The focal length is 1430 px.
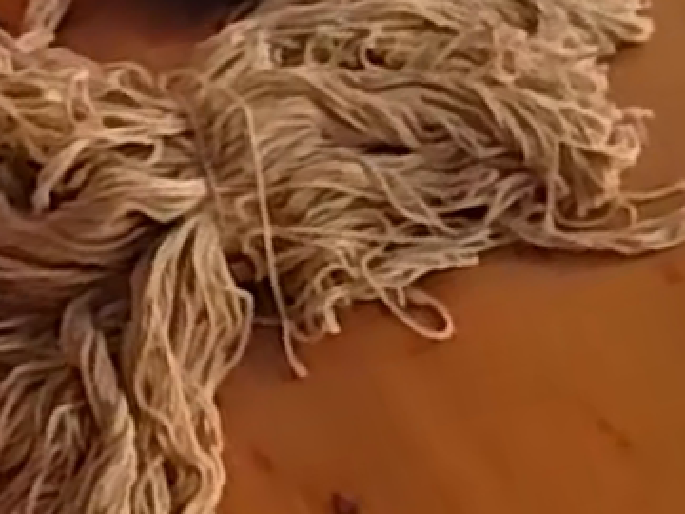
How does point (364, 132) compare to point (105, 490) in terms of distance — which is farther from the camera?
point (364, 132)

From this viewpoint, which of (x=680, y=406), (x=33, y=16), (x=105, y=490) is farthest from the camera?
(x=33, y=16)

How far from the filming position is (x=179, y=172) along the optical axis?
55.9 cm

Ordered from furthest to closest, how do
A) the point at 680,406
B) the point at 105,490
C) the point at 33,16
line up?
the point at 33,16
the point at 680,406
the point at 105,490

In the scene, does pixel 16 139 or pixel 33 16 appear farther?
pixel 33 16

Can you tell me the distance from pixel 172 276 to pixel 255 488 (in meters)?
0.087

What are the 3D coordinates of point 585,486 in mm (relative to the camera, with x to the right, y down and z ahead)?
(92, 87, 544)

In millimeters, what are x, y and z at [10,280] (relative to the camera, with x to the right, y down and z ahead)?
(-129, 9, 553)

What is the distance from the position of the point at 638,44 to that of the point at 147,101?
257 mm

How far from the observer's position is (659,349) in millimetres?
578

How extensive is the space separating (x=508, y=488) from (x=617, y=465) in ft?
0.140

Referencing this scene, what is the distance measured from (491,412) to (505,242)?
0.270 feet

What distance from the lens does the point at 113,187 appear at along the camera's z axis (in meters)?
0.552

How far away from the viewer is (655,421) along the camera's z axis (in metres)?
0.557

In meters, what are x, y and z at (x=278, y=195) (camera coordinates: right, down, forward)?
(-0.025, -0.025, 0.570)

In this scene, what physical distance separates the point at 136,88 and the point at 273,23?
0.069 meters

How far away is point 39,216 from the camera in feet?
1.789

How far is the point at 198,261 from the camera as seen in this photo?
55.5 centimetres

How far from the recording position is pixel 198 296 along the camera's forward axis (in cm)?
55.2

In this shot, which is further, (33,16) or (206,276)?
(33,16)

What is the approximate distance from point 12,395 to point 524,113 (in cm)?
23.9

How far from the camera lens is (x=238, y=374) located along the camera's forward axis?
563 mm

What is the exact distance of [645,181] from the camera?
655mm
